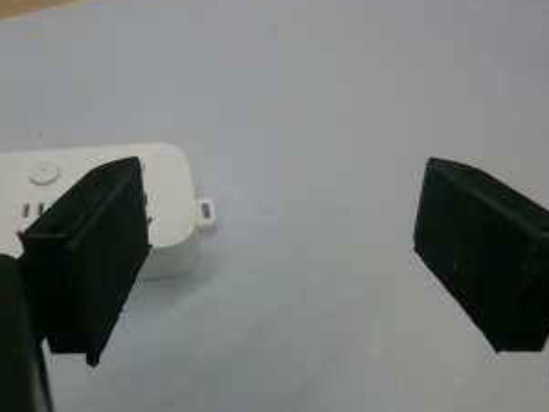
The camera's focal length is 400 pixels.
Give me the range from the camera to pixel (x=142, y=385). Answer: 17.4 cm
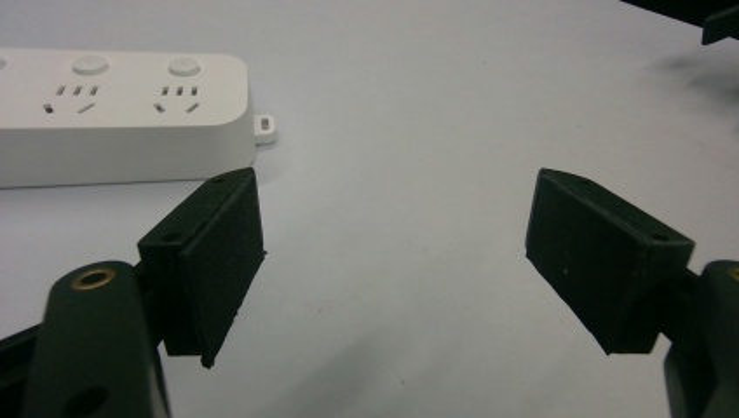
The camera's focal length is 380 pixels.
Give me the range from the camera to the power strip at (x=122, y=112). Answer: 15.9 cm
